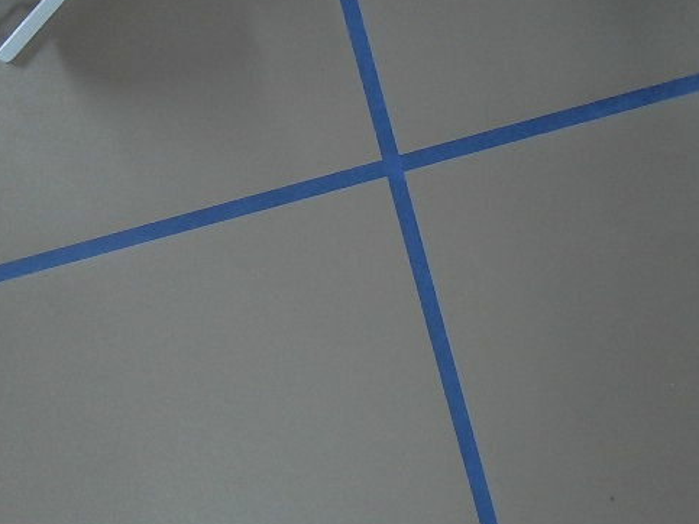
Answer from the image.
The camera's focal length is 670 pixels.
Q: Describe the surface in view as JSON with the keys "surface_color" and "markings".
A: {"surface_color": "grey", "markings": "crossing blue lines"}
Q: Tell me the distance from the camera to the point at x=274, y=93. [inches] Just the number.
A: 15.8
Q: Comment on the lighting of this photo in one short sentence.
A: The lighting is dim and fairly even, with a soft shadow near the top left.
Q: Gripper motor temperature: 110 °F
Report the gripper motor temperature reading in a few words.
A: 110 °F
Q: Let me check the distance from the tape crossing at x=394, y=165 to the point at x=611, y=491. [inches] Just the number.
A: 9.0
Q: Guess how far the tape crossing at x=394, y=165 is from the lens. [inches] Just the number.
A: 15.6
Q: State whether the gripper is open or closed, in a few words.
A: Can't tell from this view
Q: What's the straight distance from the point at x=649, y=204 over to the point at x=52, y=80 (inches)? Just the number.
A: 14.2
